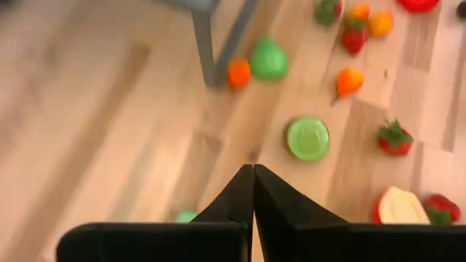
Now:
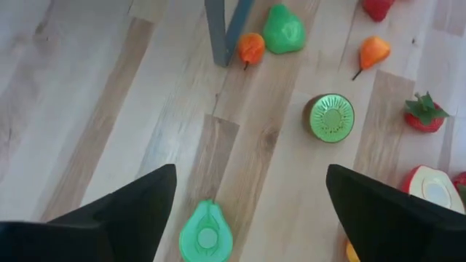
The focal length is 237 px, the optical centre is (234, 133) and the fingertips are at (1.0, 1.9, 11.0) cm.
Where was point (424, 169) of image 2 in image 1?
[393, 189]
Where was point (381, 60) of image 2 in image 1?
[357, 89]
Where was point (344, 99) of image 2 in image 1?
[321, 122]
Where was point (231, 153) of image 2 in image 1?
[215, 168]
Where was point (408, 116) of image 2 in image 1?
[381, 141]
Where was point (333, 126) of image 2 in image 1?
[310, 146]
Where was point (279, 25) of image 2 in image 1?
[264, 55]
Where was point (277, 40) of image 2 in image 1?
[263, 67]
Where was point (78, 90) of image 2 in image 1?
[78, 103]
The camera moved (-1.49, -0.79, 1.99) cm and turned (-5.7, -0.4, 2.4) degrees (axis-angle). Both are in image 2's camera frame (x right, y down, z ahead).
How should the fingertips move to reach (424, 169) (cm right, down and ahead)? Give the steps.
In image 1: (393, 189)
Lens distortion: small
Corrected for the turn = (393, 189) rotated by (5.7, 0.4, -2.4) degrees = (394, 158)
Shift in x = 394 − 424 = -30 px
Pixels from centre = 394 − 234 = 160 px
Depth = (focal length × move right − pixels from centre × move ahead) / shift = (237 × (-1.49) − 160 × 1.99) / (-30) = (-353.13 − 318.4) / (-30) = -671.53 / (-30) = 22.4 cm
Right of the camera ≈ 18.2 cm
Down from the camera ≈ 3.4 cm
Offset = (right, down, depth) − fingertips = (18.2, 3.4, 22.4) − (1.0, 1.9, 11.0) = (17.2, 1.5, 11.4) cm
Would closing now pinch that exact spot? no
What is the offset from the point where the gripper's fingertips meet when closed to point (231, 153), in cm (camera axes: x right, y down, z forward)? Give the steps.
In image 1: (215, 168)
Lens distortion: small
Corrected for the turn = (215, 168) rotated by (5.7, 0.4, -2.4) degrees = (218, 145)
Shift in x = 218 − 231 = -13 px
Pixels from centre = 218 − 234 = -16 px
Depth = (focal length × move right − pixels from centre × move ahead) / shift = (237 × (-1.49) − (-16) × 1.99) / (-13) = (-353.13 − (-31.84)) / (-13) = -321.29 / (-13) = 24.7 cm
Right of the camera = (x − centre x) × depth / focal length = (231 − 234) × 24.7 / 237 = -0.3 cm
Down from the camera = (y − centre y) × depth / focal length = (153 − 133) × 24.7 / 237 = 2.1 cm
Offset = (right, down, depth) − fingertips = (-0.3, 2.1, 24.7) − (1.0, 1.9, 11.0) = (-1.3, 0.2, 13.7) cm
Would closing now pinch that exact spot? no
